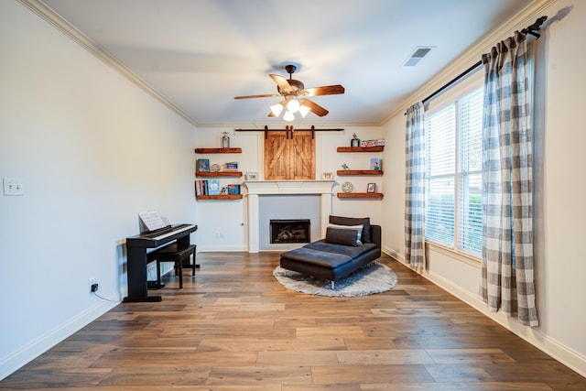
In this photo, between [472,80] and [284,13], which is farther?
[472,80]

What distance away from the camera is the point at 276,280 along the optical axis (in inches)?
131

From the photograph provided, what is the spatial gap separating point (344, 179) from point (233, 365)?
4039 millimetres

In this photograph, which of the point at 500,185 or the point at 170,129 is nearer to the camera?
the point at 500,185

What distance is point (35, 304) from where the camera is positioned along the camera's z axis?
1796 mm

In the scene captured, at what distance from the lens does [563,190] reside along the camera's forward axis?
5.53ft

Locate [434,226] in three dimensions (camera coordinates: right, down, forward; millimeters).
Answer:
(2015, 443, 3295)

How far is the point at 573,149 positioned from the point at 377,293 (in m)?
2.18

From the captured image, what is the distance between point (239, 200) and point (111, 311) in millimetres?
2908

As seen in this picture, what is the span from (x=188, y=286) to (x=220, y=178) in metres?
2.46

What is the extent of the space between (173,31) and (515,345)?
4.03 meters

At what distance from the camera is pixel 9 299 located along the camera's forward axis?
64.3 inches

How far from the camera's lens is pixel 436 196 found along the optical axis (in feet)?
10.7

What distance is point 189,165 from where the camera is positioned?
4.71 meters

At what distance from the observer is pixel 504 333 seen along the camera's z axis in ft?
6.74

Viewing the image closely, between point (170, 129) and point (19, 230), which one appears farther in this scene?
point (170, 129)

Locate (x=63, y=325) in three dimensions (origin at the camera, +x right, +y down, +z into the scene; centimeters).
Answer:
(-200, 113, 201)

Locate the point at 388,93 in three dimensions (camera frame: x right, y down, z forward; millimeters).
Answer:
(1478, -1569, 3572)

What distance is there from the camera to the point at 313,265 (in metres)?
3.08

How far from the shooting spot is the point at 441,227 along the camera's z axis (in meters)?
3.14

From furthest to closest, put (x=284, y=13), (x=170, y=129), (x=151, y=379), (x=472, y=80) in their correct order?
(x=170, y=129), (x=472, y=80), (x=284, y=13), (x=151, y=379)

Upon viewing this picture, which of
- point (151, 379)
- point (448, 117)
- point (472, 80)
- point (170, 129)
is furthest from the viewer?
point (170, 129)

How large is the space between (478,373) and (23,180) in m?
3.60
